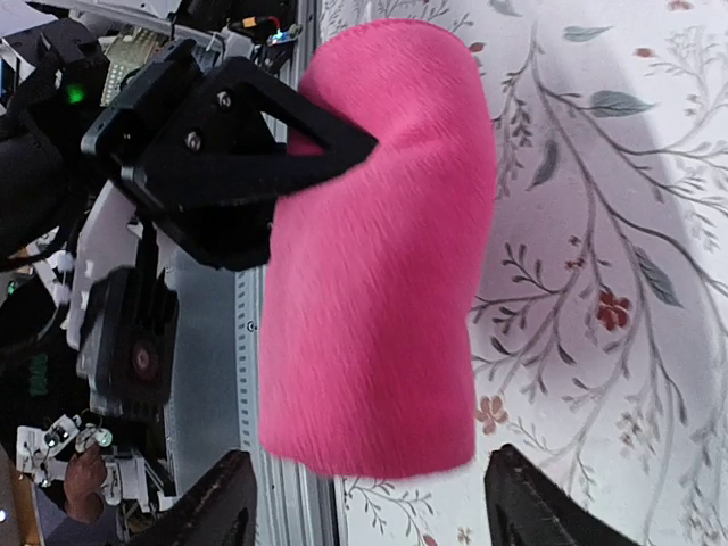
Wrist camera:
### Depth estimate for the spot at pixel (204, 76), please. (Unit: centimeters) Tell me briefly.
The depth of the spot at pixel (204, 76) is 13.4 cm.

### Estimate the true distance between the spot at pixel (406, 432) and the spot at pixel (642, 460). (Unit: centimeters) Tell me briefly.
distance from the spot at pixel (406, 432) to the spot at pixel (642, 460) is roughly 10.4 cm

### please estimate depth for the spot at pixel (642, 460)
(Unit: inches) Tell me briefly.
The camera is separated from the spot at pixel (642, 460) by 4.3 in.

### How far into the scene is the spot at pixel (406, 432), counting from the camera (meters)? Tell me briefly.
The spot at pixel (406, 432) is at a depth of 0.089 m.

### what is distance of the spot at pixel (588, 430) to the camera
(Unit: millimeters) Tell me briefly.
From the lens, the spot at pixel (588, 430) is about 130 mm away.

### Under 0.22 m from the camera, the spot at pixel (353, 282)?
Yes

